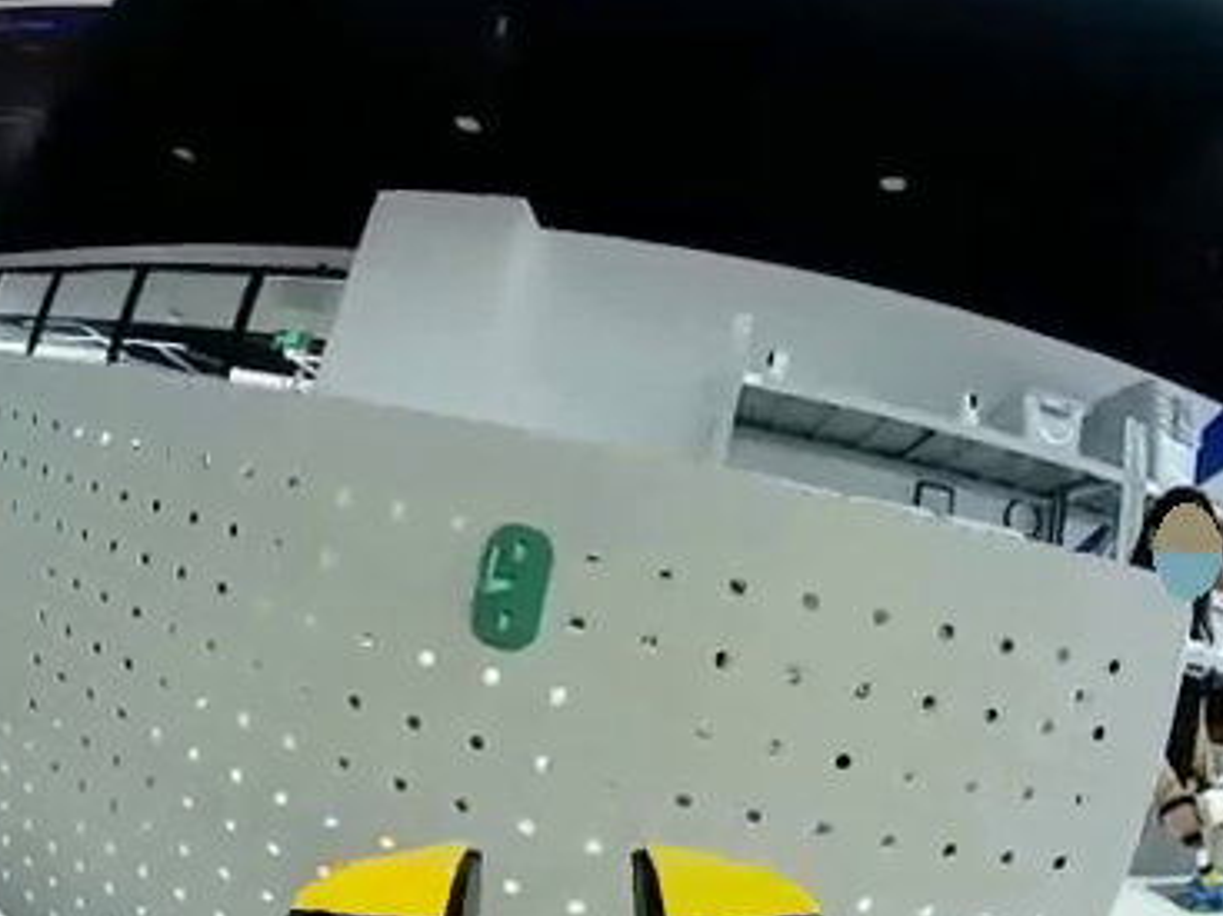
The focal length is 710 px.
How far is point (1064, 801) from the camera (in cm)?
19.4
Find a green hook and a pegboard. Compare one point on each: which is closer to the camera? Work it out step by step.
Green hook: at (511, 587), depth: about 25.2 cm
Pegboard: at (171, 704), depth: about 28.3 cm
Compare the depths: 25.2 < 28.3
Answer: green hook
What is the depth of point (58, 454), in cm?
32.3
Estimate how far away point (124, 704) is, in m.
0.291
